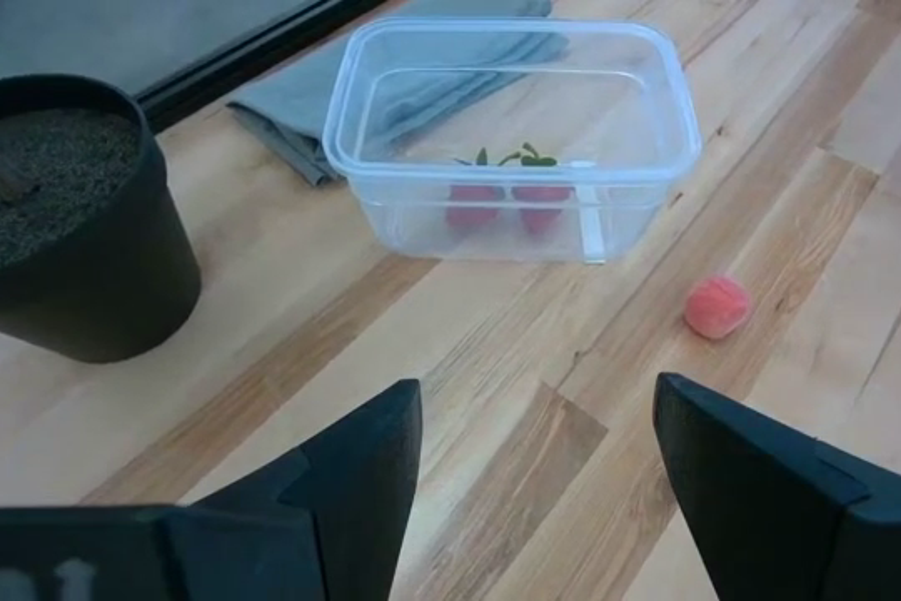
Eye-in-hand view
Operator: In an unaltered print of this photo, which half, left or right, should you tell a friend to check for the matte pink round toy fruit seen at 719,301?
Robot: right
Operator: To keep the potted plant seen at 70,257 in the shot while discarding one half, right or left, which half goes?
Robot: right
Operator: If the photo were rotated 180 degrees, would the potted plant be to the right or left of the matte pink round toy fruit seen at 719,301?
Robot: right
